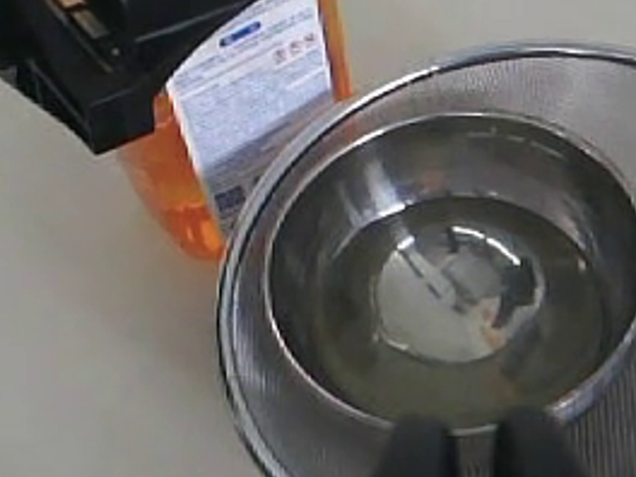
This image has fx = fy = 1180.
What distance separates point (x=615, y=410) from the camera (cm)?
Point (x=615, y=410) sits about 43.4 centimetres away.
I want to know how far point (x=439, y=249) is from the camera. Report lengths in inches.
The depth is 17.5 inches.
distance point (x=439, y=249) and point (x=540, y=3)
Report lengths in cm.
Around 18.5 centimetres, point to point.
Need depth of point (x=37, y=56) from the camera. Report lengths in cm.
Maybe 35.3 centimetres.
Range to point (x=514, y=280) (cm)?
Depth: 43.1 centimetres.
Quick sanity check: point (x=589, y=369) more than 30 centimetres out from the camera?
Yes.
